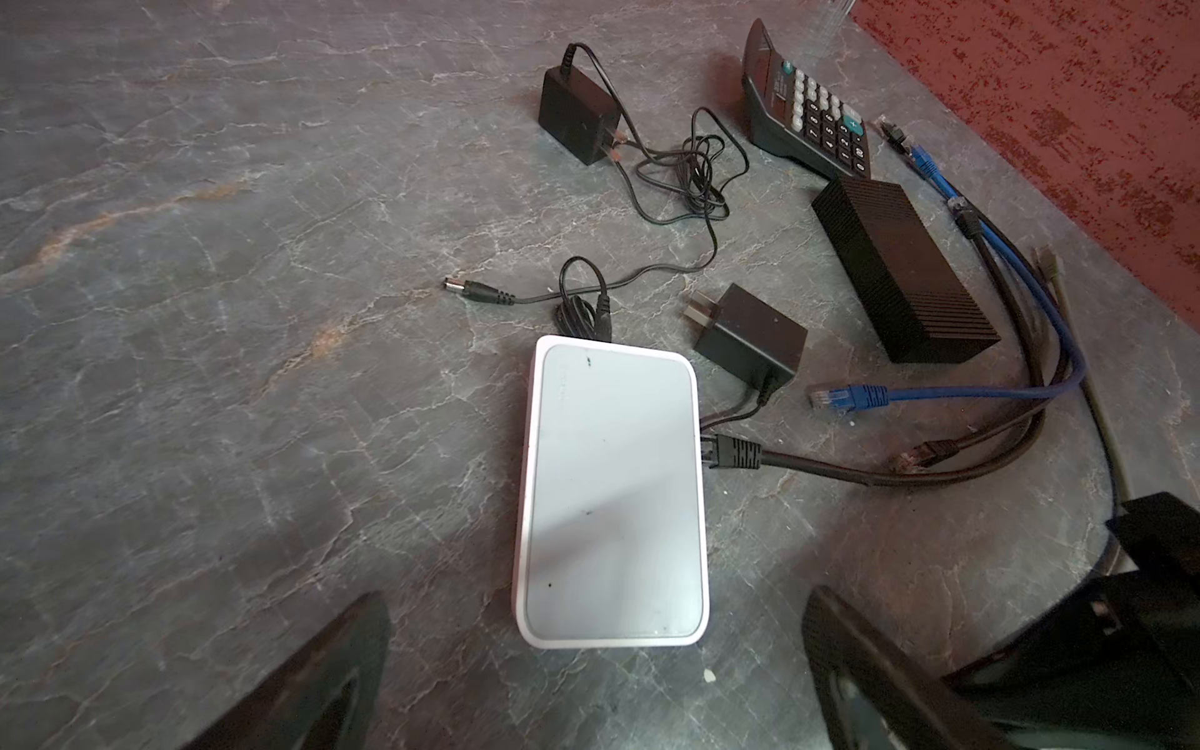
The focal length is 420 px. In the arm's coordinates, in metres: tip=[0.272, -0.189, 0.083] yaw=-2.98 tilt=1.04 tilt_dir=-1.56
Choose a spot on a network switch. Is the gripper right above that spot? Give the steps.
Network switch: at (613, 494)
Where the gripper would land: (550, 629)
Gap right in the picture ≈ 0.020 m
Gap up in the picture ≈ 0.040 m
Picture right, in the arm's axes = (cos(yaw), sin(yaw)) = (cos(-2.98), sin(-2.98)) = (-0.987, -0.161)
Picture up, in the arm's axes = (-sin(yaw), cos(yaw)) = (0.161, -0.987)
Move = gap right × picture right + gap up × picture up = 0.020 × (-0.987, -0.161) + 0.040 × (0.161, -0.987) = (-0.013, -0.043) m
Goal = tip + move = (0.272, -0.189) + (-0.013, -0.043) = (0.259, -0.232) m
Length of the move = √((-0.013)² + (-0.043)²) = 0.045 m
Lined up (within 0.02 m)? 0.045 ≥ 0.02, so no
